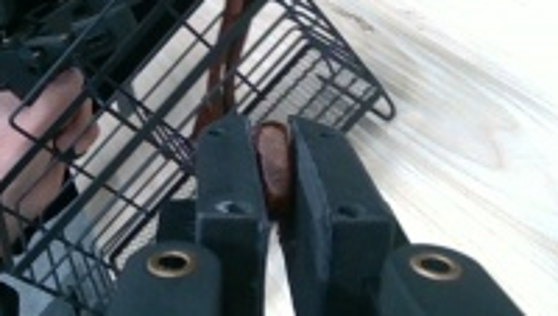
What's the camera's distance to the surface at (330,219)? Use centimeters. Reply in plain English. It's roughly 7.7 cm from the lens.
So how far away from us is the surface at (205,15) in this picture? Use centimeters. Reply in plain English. Somewhere near 56.0 cm.
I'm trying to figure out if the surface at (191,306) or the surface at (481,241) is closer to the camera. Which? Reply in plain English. Should be the surface at (191,306).
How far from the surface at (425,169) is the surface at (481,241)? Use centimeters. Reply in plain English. Estimated: 5.3 cm.
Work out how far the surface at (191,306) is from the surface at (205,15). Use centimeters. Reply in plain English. 52.2 cm or so.
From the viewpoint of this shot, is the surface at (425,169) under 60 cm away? yep
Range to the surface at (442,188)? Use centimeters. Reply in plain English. That's 33.3 cm.
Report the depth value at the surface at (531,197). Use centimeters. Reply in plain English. I'd say 30.4 cm.
